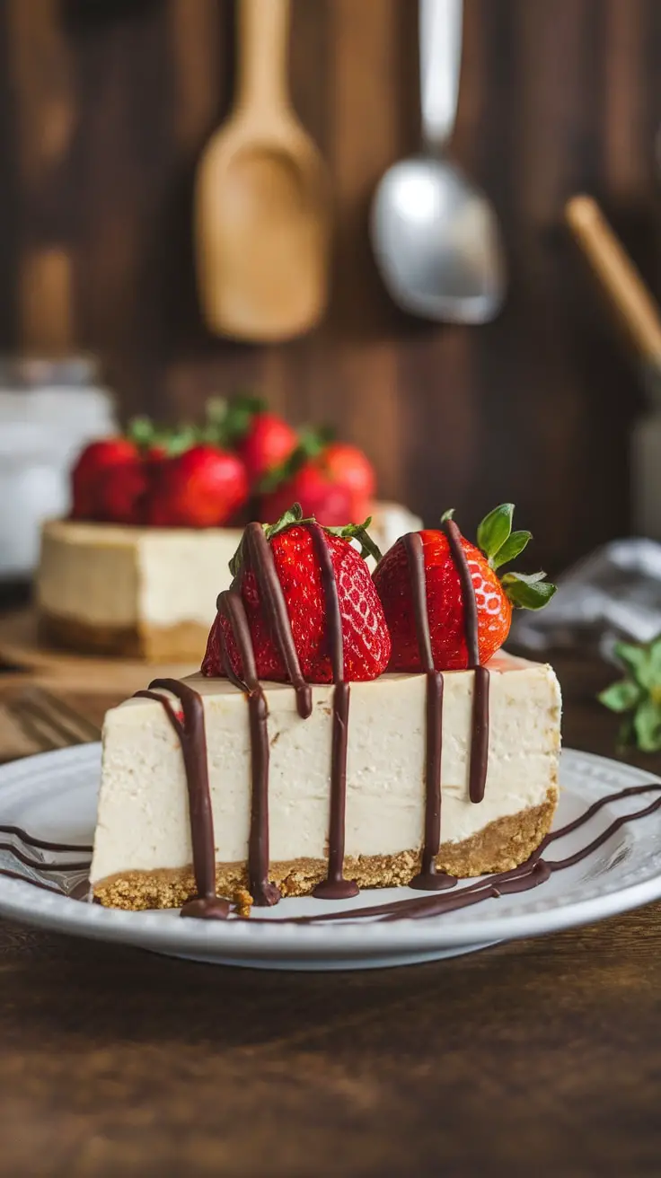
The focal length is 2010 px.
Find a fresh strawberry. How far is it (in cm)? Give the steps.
Location: (310, 607)
Edge pixels: (204, 672), (374, 546)
Size in pixels = sqrt((374 - 204)^2 + (672 - 546)^2) = 212 px
Real size: about 4.9 cm
Distance = focal length * real size / size in pixels = 2010 * 4.9 / 212 = 46.5 cm
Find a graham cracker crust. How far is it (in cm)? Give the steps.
Location: (365, 871)
Edge pixels: (97, 899), (550, 828)
Size in pixels = sqrt((550 - 97)^2 + (899 - 828)^2) = 459 px
Real size: about 10.9 cm
Distance = focal length * real size / size in pixels = 2010 * 10.9 / 459 = 47.7 cm
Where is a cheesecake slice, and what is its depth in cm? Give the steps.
Location: (303, 784)
Edge pixels: (98, 815), (558, 751)
Size in pixels = sqrt((558 - 98)^2 + (815 - 751)^2) = 464 px
Real size: about 10.9 cm
Distance = focal length * real size / size in pixels = 2010 * 10.9 / 464 = 47.2 cm
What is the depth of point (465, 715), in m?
0.476
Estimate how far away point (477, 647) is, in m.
0.478
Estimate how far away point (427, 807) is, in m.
0.479
